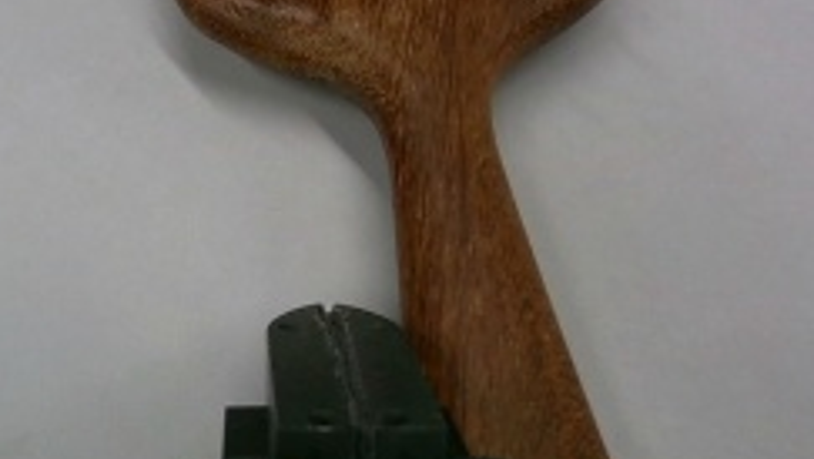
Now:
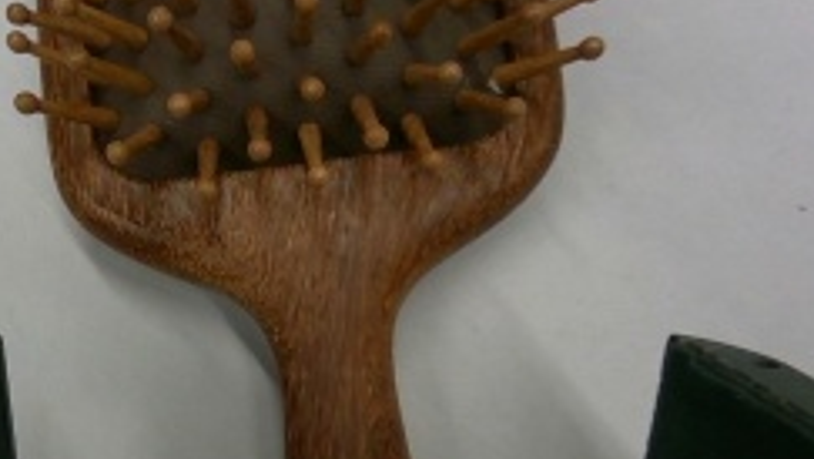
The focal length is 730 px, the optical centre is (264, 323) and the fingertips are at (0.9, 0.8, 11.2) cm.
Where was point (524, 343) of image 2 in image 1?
[607, 141]
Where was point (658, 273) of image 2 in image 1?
[732, 81]
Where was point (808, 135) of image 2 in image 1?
out of view
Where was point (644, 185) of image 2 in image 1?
[709, 11]
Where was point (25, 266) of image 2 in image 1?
[130, 89]
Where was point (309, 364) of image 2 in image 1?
[416, 117]
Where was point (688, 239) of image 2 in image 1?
[756, 53]
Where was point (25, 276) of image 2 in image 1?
[129, 97]
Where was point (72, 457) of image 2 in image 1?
[176, 247]
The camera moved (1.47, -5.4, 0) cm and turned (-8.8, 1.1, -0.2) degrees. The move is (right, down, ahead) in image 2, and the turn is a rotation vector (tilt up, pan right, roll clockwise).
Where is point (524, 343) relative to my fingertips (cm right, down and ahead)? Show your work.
Match in image 1: (607, 141)
Lens distortion: small
Without the rotation = (607, 141) rotated by (8.8, -1.1, 0.2) degrees = (608, 20)
Parallax in y = 20 - 343 = -323 px
Pixels from centre = 20 - 323 = -303 px
Depth = (focal length * move down - pixels from centre * move ahead) / parallax = (730 * (-5.4) - (-303) * 0) / (-323) = (-3942 - 0) / (-323) = -3942 / (-323) = 12.2 cm
Right of the camera = (x - centre x) * depth / focal length = (524 - 264) * 12.2 / 730 = 4.3 cm
Down from the camera = (y - centre y) * depth / focal length = (343 - 323) * 12.2 / 730 = 0.3 cm
Offset = (right, down, depth) - fingertips = (4.3, 0.3, 12.2) - (0.9, 0.8, 11.2) = (3.4, -0.5, 1.0) cm
Between the fingers? maybe
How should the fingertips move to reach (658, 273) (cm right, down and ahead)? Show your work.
Match in image 1: (732, 81)
Lens distortion: small
Without the rotation = (732, 81) rotated by (8.8, -1.1, 0.2) degrees = (743, -45)
Parallax in y = -45 - 273 = -318 px
Pixels from centre = -45 - 323 = -368 px
Depth = (focal length * move down - pixels from centre * move ahead) / parallax = (730 * (-5.4) - (-368) * 0) / (-318) = (-3942 - 0) / (-318) = -3942 / (-318) = 12.4 cm
Right of the camera = (x - centre x) * depth / focal length = (658 - 264) * 12.4 / 730 = 6.7 cm
Down from the camera = (y - centre y) * depth / focal length = (273 - 323) * 12.4 / 730 = -0.8 cm
Offset = (right, down, depth) - fingertips = (6.7, -0.8, 12.4) - (0.9, 0.8, 11.2) = (5.8, -1.6, 1.2) cm
Between the fingers? no
